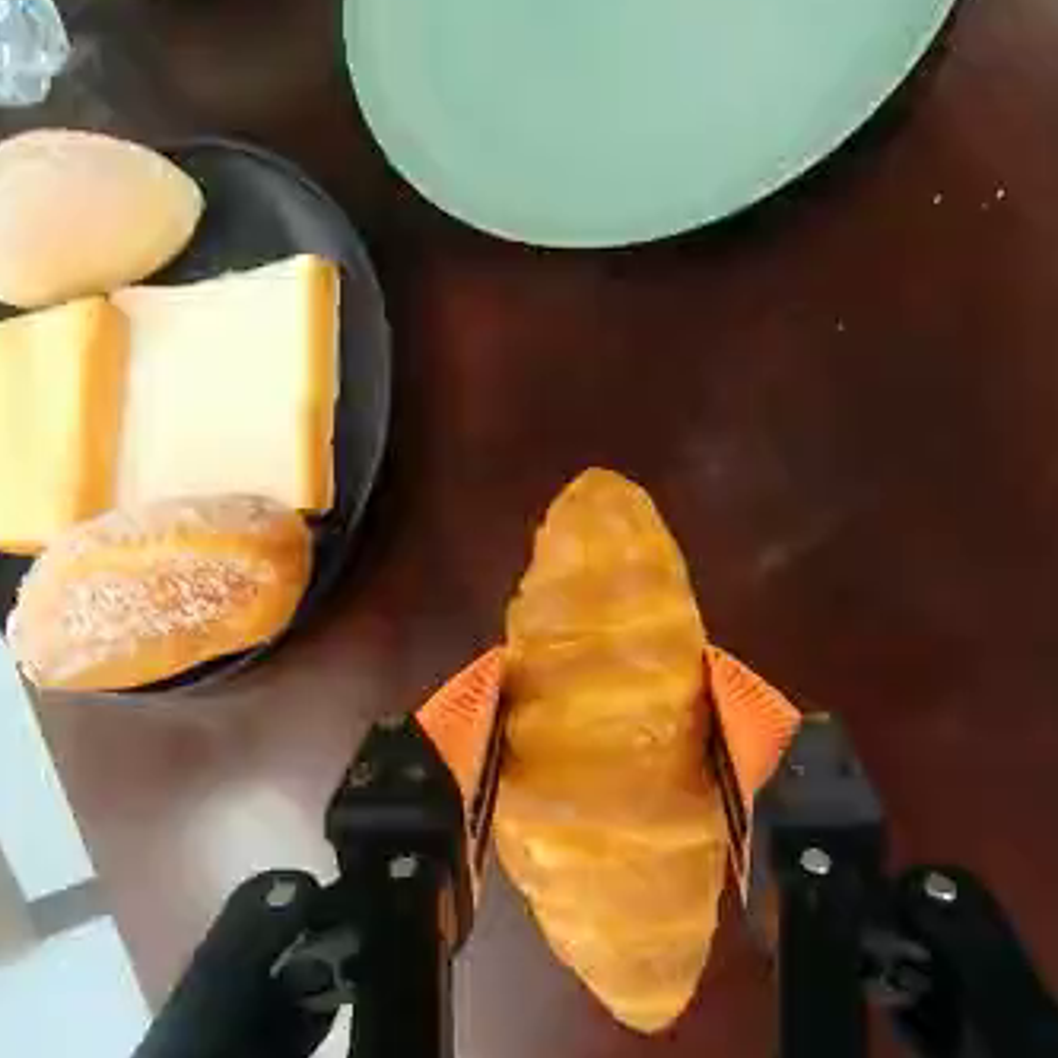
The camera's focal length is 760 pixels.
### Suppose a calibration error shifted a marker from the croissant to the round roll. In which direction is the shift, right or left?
Left.

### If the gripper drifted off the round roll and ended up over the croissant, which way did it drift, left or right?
Right.

